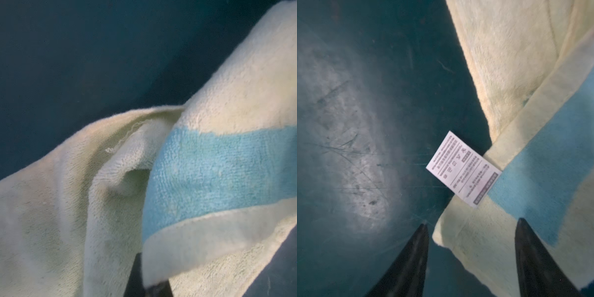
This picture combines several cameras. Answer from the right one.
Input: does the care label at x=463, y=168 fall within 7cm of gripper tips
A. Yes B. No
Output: A.
